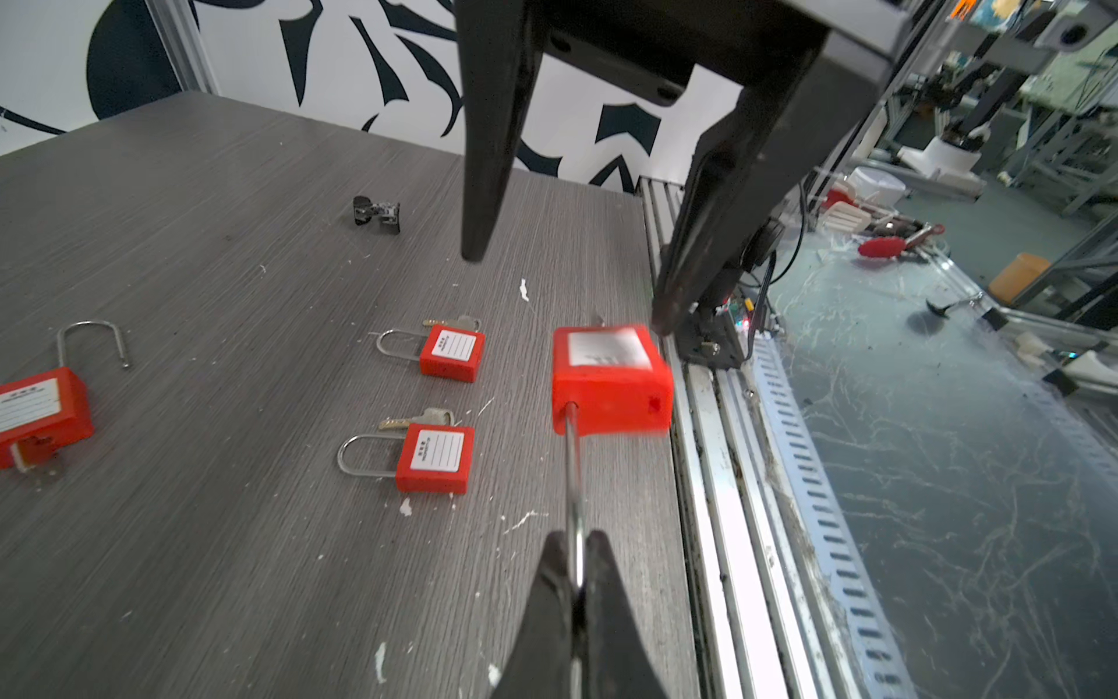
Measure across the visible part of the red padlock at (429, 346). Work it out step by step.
Real size ≈ 4.5 cm
Edge pixels: (424, 374), (434, 321)
Apparent size = √((434 - 424)² + (374 - 321)²) = 54 px
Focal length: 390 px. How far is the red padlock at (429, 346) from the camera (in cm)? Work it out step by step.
Distance from the camera = focal length × real size / apparent size = 390 × 4.5 / 54 = 32.5 cm
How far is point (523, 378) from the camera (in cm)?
34.7
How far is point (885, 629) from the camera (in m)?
0.26
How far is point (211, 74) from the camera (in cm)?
62.5
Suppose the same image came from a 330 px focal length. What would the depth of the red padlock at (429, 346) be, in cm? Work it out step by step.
Distance from the camera = focal length × real size / apparent size = 330 × 4.5 / 54 = 27.5 cm
